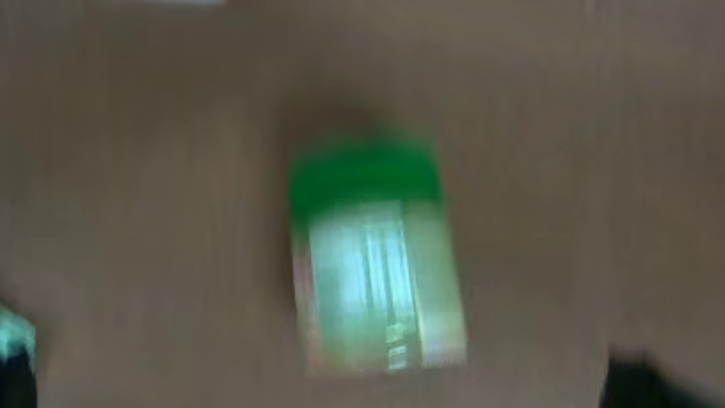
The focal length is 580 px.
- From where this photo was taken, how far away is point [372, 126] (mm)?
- ~306 millimetres
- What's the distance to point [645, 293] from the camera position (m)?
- ~0.291 metres
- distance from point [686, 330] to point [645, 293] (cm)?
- ~2.3 centimetres
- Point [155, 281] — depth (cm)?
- ~28.1 centimetres
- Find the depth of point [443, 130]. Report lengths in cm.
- ~30.7 centimetres
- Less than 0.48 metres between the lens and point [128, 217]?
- yes
